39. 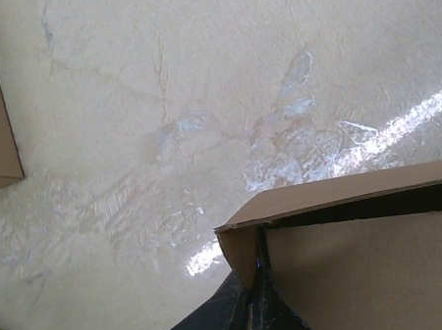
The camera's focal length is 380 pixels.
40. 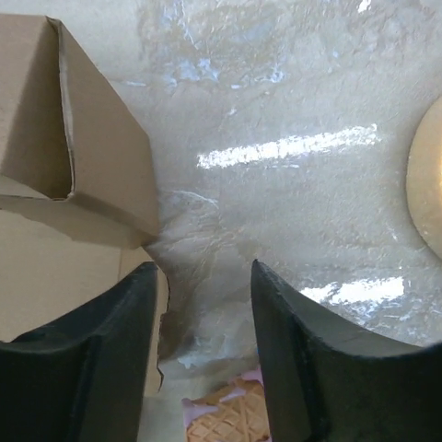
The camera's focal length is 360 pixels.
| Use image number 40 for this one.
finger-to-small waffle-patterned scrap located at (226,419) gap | 2.7 inches |
